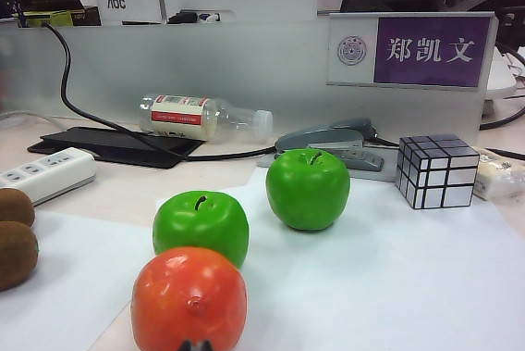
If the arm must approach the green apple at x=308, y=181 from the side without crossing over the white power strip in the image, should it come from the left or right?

right

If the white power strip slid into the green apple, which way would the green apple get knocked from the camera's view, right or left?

right

